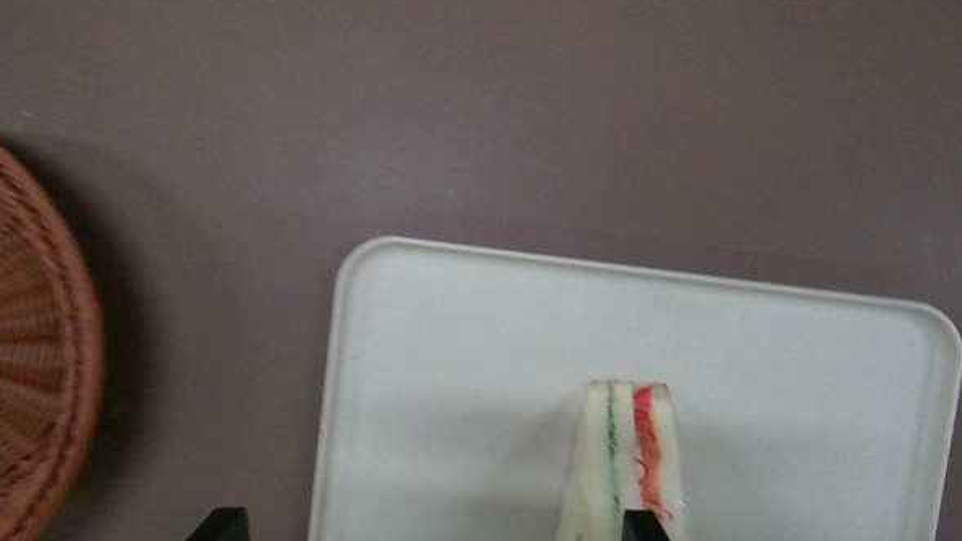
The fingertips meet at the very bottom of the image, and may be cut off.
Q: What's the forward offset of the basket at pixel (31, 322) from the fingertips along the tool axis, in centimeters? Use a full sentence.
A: In the gripper's forward direction, the gap from the tips to the basket at pixel (31, 322) measures 22.2 cm.
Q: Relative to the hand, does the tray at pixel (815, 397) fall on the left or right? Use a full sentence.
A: To line up with the tray at pixel (815, 397), the gripper must shift right.
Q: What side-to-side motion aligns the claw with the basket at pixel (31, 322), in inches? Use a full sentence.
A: The off-center distance of the basket at pixel (31, 322) from the gripper centerline is 10.3 in to the left.
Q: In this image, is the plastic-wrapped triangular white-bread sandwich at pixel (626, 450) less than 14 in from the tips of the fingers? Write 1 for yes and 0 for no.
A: 1
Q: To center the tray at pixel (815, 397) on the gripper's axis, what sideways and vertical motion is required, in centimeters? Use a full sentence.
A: In the gripper frame, pointing the fingers straight at the tray at pixel (815, 397) calls for a shift of 21.2 cm to the right and 3.4 cm down.
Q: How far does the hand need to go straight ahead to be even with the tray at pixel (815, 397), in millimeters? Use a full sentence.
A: Moving straight along its axis, the tool tip reaches the level of the tray at pixel (815, 397) after 215 mm.
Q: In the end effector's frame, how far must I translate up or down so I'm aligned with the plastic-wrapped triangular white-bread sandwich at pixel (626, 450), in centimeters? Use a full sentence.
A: The up/down move of the end effector in its own frame that lines it up with the plastic-wrapped triangular white-bread sandwich at pixel (626, 450) is 6.4 cm down.
